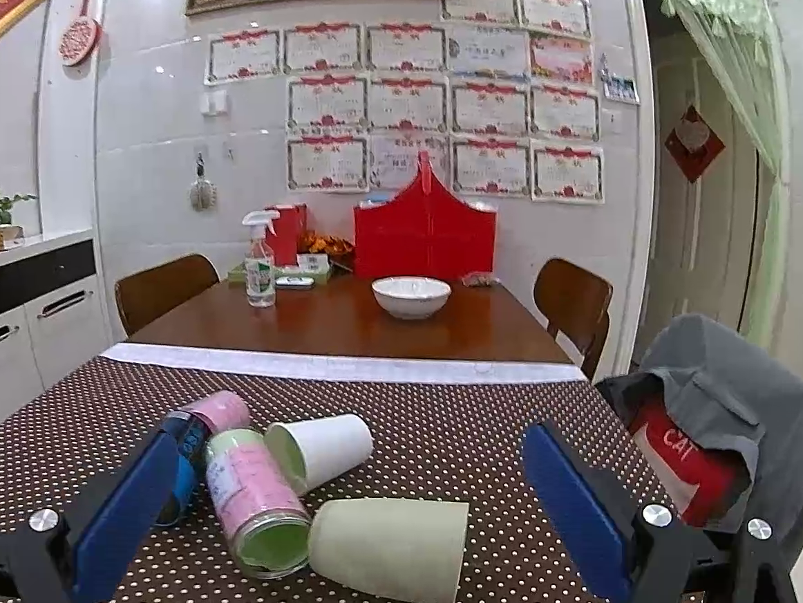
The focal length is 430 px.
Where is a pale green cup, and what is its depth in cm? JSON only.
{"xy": [391, 549], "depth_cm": 24.5}
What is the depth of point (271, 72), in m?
1.302
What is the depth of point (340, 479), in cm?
40.5
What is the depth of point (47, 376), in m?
1.250
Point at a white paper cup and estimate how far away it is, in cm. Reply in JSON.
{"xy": [325, 445], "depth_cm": 37.7}
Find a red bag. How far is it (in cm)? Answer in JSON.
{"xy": [426, 238], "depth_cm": 121.0}
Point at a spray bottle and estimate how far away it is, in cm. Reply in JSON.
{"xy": [261, 269], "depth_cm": 96.4}
